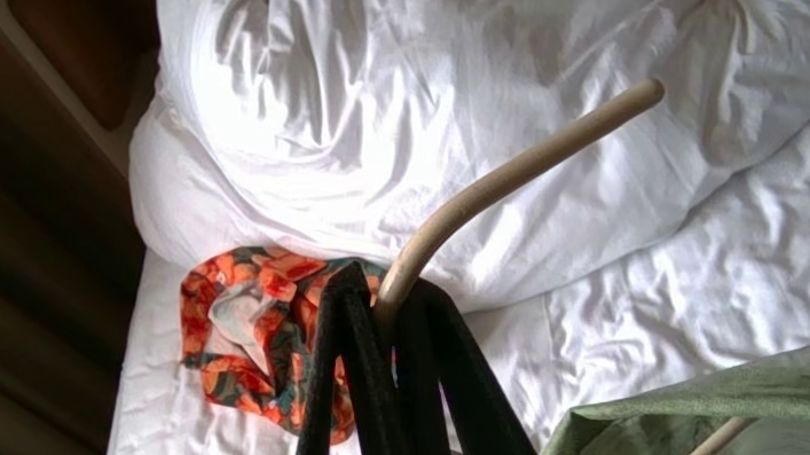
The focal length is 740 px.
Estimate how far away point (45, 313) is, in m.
1.867
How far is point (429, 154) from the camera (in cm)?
84.6
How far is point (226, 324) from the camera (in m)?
1.071
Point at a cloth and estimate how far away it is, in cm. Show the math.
Pixel: (250, 291)
Edge pixels: (233, 406), (292, 253)
Apparent span = √((292 − 233)² + (406 − 253)²) = 164 px
True span ≈ 22.9 cm
Distance from the camera = focal length × true span / apparent span = 740 × 22.9 / 164 = 103.3 cm
